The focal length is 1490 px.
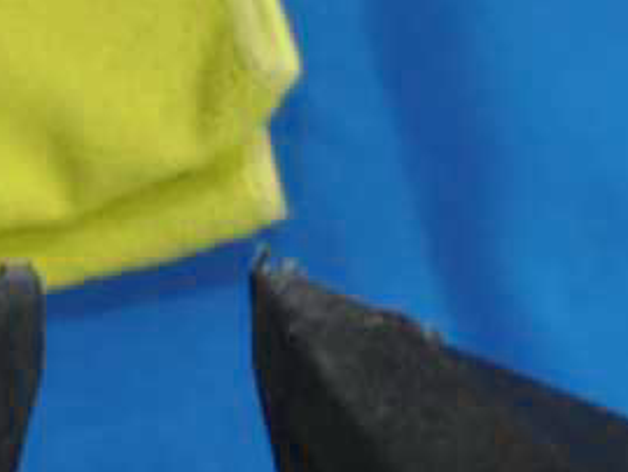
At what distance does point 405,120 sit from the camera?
285mm

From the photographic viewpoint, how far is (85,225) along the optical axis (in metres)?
0.265

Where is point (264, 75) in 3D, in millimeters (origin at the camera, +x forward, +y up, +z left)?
(259, 28, 8)

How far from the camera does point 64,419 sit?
26.9 centimetres

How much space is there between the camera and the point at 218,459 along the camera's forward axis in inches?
10.45

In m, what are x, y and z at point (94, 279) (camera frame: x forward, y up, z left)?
(0.278, -0.008, 0.041)

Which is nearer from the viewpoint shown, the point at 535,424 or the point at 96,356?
the point at 535,424

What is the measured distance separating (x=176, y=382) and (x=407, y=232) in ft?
0.167

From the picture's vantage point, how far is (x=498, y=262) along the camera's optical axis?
0.276 metres

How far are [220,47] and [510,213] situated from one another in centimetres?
6.1

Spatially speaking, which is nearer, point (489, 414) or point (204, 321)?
point (489, 414)

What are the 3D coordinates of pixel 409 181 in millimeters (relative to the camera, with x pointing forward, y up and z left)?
(281, 10, -18)

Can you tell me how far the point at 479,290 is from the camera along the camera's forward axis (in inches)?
10.80

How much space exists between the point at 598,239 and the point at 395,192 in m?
0.037

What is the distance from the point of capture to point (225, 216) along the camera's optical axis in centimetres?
26.4

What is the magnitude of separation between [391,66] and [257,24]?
0.037 m

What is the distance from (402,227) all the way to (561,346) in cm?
3.6

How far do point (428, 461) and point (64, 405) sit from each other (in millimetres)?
189

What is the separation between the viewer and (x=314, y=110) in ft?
0.941

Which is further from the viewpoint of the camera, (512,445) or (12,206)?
(12,206)

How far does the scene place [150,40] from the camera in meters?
0.268
